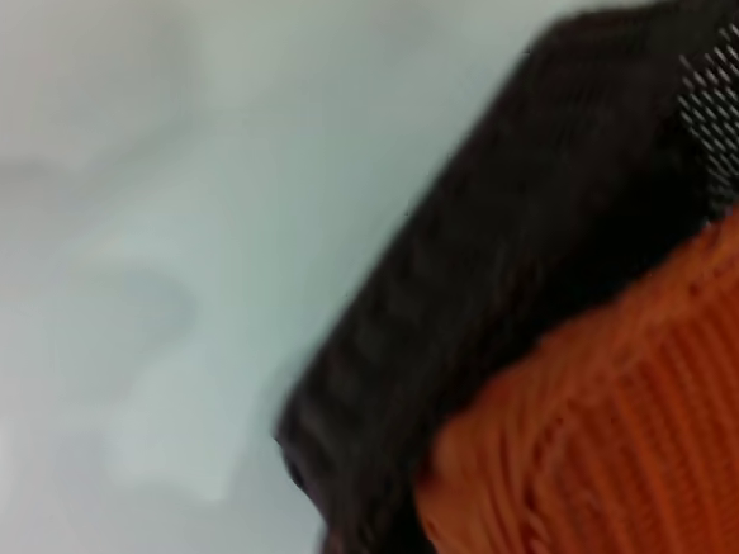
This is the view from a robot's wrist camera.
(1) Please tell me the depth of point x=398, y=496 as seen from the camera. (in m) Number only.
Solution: 0.22
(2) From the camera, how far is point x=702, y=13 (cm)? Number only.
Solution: 24
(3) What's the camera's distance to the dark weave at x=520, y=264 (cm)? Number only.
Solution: 23
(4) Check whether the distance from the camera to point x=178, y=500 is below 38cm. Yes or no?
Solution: yes
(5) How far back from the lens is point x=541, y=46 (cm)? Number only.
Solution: 31
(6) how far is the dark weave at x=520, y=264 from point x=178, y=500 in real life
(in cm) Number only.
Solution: 16
